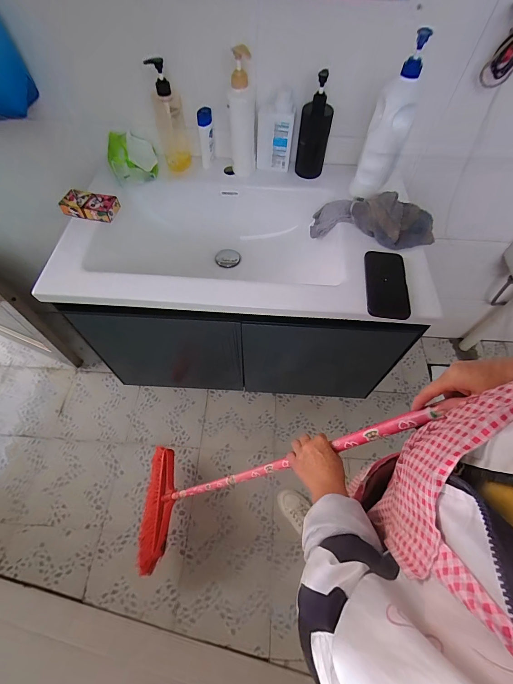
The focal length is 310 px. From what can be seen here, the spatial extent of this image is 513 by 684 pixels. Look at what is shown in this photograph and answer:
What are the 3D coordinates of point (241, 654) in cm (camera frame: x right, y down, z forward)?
(-4.5, 95.6, 95.5)

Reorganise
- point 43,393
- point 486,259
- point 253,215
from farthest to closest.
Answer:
1. point 43,393
2. point 486,259
3. point 253,215

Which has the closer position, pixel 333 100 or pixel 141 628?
pixel 333 100

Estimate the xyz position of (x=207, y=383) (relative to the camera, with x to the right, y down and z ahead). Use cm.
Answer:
(-15.4, 13.0, 97.6)

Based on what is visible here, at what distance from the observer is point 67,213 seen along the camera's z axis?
0.70m

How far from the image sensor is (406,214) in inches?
27.69

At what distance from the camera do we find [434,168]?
91.0 cm

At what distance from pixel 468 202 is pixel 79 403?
166.4cm

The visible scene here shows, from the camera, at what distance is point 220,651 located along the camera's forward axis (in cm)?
94.4

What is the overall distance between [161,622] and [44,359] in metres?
1.12

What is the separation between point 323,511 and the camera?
1.326 ft

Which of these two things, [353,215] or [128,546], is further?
[128,546]

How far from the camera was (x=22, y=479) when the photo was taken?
1166 millimetres

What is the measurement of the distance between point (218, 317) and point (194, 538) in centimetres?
88.2

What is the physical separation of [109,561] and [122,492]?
211 mm

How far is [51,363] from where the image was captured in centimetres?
140.6

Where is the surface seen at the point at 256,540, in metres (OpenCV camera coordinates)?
(-0.001, 0.711, 1.117)

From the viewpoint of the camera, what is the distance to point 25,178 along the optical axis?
92.2 centimetres

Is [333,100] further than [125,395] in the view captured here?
No

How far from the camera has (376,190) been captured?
76.7cm

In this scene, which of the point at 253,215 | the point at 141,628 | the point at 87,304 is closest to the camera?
the point at 87,304

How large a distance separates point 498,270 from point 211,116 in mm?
1199

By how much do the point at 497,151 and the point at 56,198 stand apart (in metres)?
1.34
